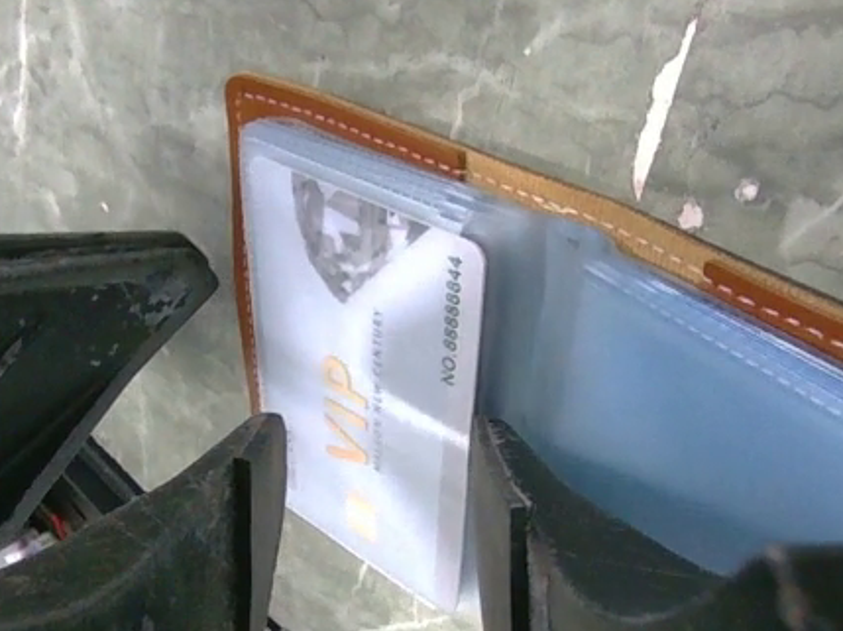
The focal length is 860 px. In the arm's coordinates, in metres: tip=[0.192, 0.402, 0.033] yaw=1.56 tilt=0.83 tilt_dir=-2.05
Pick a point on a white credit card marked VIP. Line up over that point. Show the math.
White credit card marked VIP: at (362, 276)
Spot straight below the gripper: (415, 416)
Offset right in the image ~ -0.011 m
Offset up in the image ~ 0.025 m
Image right, in the arm's axes = (cos(yaw), sin(yaw)) = (cos(1.56), sin(1.56)) = (0.011, 1.000)
Image up, in the arm's axes = (-sin(yaw), cos(yaw)) = (-1.000, 0.011)
Move = offset right * image right + offset up * image up = -0.011 * (0.011, 1.000) + 0.025 * (-1.000, 0.011) = (-0.025, -0.011) m
Target = tip + move = (0.192, 0.402) + (-0.025, -0.011) = (0.167, 0.391) m
Length of the move = sqrt((-0.025)**2 + (-0.011)**2) = 0.027 m
Lined up already (within 0.02 m)? 0.027 >= 0.02, so no
